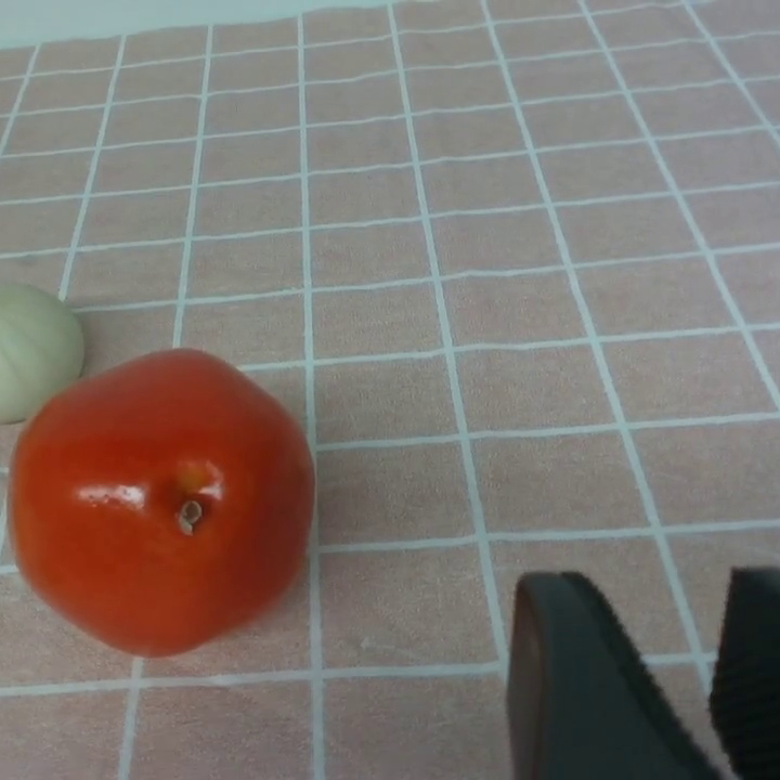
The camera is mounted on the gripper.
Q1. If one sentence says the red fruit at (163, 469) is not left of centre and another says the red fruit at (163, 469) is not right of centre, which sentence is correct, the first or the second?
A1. the second

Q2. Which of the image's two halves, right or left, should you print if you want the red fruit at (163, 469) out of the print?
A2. right

